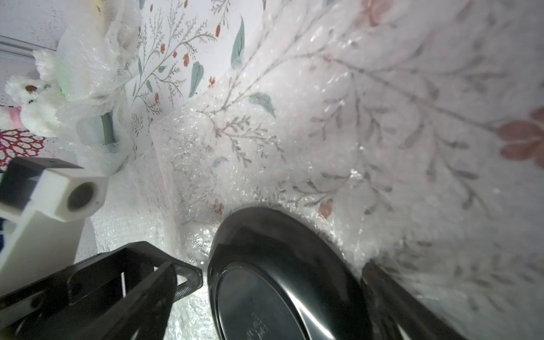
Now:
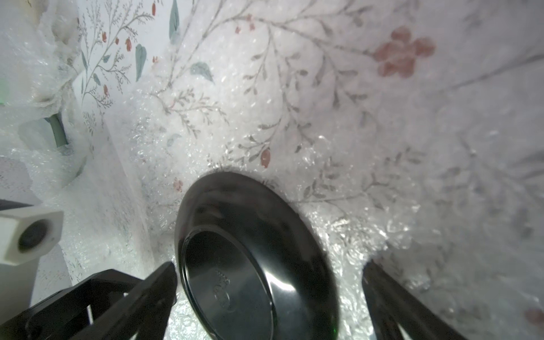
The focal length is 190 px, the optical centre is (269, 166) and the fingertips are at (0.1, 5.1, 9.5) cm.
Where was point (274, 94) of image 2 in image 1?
[347, 144]
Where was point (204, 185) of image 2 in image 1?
[247, 218]
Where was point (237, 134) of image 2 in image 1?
[294, 175]
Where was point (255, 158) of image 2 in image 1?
[311, 206]
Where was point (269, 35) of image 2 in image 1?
[351, 82]
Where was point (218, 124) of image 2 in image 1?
[273, 159]
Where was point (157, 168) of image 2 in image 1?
[198, 185]
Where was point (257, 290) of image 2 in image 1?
out of view
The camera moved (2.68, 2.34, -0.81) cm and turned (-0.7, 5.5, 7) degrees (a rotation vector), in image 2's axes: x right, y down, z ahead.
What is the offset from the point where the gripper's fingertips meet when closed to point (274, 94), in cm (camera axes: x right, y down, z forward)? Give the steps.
Match in image 1: (347, 144)
Lens distortion: small
Corrected for the turn = (347, 144) rotated by (0.7, -5.5, -7) degrees = (323, 134)
Disparity in x = 323 − 274 = 49 px
Pixels from centre = 323 − 269 = 54 px
Depth = (focal length × move right − pixels from centre × move ahead) / disparity = (190 × 2.68 − 54 × (-0.81)) / 49 = (509.2 − (-43.74)) / 49 = 552.94 / 49 = 11.3 cm
Right of the camera ≈ 0.3 cm
Down from the camera ≈ -4.0 cm
Offset = (right, down, depth) − fingertips = (0.3, -4.0, 11.3) − (0.1, 5.1, 9.5) = (0.2, -9.1, 1.8) cm
Between the fingers? no
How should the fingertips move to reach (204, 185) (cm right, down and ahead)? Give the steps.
Match in image 1: (247, 218)
Lens distortion: small
Corrected for the turn = (247, 218) rotated by (0.7, -5.5, -7) degrees = (235, 220)
Disparity in y = 220 − 185 = 35 px
Pixels from centre = 220 − 166 = 54 px
Depth = (focal length × move down − pixels from centre × move ahead) / disparity = (190 × 2.34 − 54 × (-0.81)) / 35 = (444.6 − (-43.74)) / 35 = 488.34 / 35 = 14.0 cm
Right of the camera = (x − centre x) × depth / focal length = (204 − 269) × 14.0 / 190 = -4.8 cm
Down from the camera = (y − centre y) × depth / focal length = (185 − 166) × 14.0 / 190 = 1.4 cm
Offset = (right, down, depth) − fingertips = (-4.8, 1.4, 14.0) − (0.1, 5.1, 9.5) = (-4.9, -3.7, 4.5) cm
Between the fingers? no
